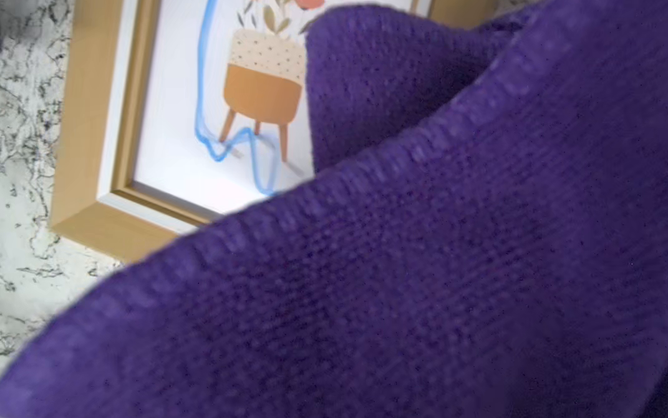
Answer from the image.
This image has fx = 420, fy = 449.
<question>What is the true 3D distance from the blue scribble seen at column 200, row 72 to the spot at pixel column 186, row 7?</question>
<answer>22 mm</answer>
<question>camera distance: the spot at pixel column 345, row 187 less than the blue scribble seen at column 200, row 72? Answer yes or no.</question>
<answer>yes</answer>
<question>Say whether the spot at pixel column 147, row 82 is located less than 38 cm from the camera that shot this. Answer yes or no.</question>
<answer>yes</answer>
